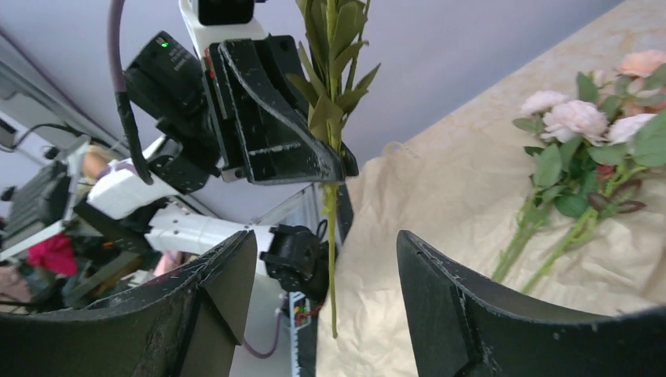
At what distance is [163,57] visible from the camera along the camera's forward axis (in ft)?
0.90

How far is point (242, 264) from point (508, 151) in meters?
0.54

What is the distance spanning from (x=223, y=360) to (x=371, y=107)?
688 mm

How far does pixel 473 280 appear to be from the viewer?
0.292 ft

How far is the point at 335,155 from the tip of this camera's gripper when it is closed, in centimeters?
6.2

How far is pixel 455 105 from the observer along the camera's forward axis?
2.487 ft

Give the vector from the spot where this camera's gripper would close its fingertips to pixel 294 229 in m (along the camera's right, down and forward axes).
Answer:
(-0.055, 0.040, 0.378)

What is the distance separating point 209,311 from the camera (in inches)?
3.63

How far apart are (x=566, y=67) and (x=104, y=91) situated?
84.4 cm

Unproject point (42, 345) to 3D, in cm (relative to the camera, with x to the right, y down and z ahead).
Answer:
(-3.8, 2.0, 4.4)

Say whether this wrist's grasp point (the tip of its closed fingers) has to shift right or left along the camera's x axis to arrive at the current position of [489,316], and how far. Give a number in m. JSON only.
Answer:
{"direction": "right", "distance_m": 0.033}

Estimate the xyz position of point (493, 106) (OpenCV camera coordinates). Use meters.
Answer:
(0.302, -0.159, 0.635)

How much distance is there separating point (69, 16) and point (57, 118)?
19.6 cm

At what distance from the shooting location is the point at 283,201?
2.835 feet

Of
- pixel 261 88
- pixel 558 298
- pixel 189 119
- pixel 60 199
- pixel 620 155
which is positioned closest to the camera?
pixel 261 88

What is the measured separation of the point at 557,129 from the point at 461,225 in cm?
18.1

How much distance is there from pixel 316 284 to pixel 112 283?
3090mm

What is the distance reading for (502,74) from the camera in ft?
2.38

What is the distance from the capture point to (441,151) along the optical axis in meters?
0.64

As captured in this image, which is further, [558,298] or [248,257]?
[558,298]

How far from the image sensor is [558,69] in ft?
1.96

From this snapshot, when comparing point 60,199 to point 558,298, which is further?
point 60,199

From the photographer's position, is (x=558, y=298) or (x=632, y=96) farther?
(x=632, y=96)

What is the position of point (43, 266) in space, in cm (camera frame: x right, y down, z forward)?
(-211.2, 55.2, 244.4)

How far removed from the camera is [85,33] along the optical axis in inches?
22.70

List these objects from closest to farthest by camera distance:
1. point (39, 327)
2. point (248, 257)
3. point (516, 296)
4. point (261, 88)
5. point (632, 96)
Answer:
point (39, 327), point (516, 296), point (248, 257), point (261, 88), point (632, 96)

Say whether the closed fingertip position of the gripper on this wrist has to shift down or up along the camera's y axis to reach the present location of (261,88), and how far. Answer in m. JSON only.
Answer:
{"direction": "up", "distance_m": 0.087}
